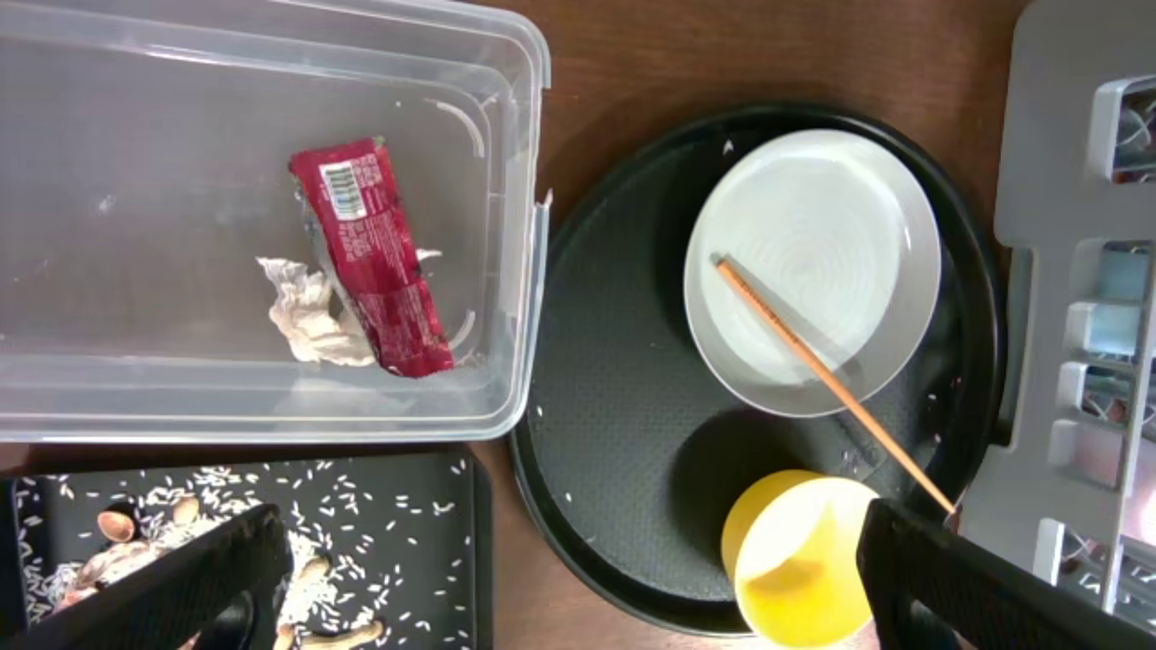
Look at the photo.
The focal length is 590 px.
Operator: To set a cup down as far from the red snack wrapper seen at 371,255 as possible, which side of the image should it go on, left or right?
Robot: Right
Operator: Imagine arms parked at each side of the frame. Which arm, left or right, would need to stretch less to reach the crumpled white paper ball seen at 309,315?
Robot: Left
